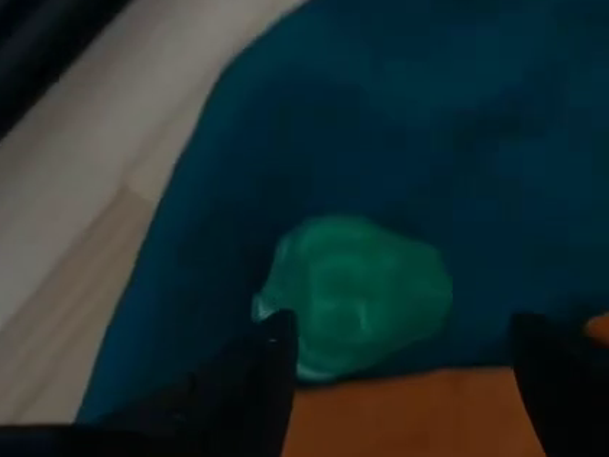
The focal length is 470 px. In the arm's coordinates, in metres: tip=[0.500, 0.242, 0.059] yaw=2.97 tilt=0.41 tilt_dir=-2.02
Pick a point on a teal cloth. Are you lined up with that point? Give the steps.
Teal cloth: at (538, 125)
Going straight down, the gripper lands at: (393, 328)
Gap right in the picture ≈ 0.059 m
Gap up in the picture ≈ 0.068 m
Picture right, in the arm's axes = (cos(yaw), sin(yaw)) = (cos(2.97), sin(2.97)) = (-0.985, 0.171)
Picture up, in the arm's axes = (-sin(yaw), cos(yaw)) = (-0.171, -0.985)
Move = gap right × picture right + gap up × picture up = 0.059 × (-0.985, 0.171) + 0.068 × (-0.171, -0.985) = (-0.070, -0.057) m
Goal = tip + move = (0.500, 0.242) + (-0.070, -0.057) = (0.430, 0.185) m
Length of the move = √((-0.070)² + (-0.057)²) = 0.090 m
Lined up (within 0.02 m)? 0.090 ≥ 0.02, so no
